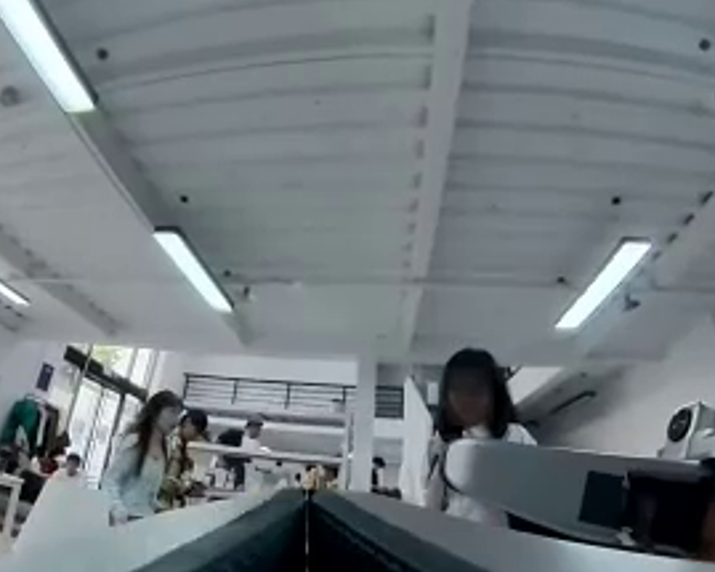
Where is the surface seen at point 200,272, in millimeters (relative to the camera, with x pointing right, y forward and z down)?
(-1182, 2875, -105)

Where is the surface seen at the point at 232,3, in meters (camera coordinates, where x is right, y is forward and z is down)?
(-0.530, 1.543, -1.286)

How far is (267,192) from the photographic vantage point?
2.67 metres

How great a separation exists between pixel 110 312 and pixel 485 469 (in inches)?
214.65

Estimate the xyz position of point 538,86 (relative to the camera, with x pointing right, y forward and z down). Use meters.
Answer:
(0.946, 1.899, -1.020)

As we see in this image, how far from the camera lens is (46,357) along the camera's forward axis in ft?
16.08

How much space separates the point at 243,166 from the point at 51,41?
1.35 metres

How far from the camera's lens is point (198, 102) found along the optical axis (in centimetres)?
200.1

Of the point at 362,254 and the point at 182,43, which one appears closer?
the point at 182,43

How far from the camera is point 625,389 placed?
4815 millimetres

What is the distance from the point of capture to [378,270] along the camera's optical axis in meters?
3.50

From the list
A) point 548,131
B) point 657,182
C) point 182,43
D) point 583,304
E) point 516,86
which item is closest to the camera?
point 182,43

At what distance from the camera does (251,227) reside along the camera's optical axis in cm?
300.5

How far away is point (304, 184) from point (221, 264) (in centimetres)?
134.0

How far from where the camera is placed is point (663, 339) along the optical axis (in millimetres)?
4302

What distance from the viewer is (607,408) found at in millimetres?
5087

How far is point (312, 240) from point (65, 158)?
194.7 centimetres

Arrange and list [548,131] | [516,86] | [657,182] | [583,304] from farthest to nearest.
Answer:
[583,304]
[657,182]
[548,131]
[516,86]

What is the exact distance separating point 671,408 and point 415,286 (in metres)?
3.62

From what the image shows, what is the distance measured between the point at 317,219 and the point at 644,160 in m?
2.23

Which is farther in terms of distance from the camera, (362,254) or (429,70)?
(362,254)

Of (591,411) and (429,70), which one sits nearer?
(429,70)

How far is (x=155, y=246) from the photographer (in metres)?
3.24
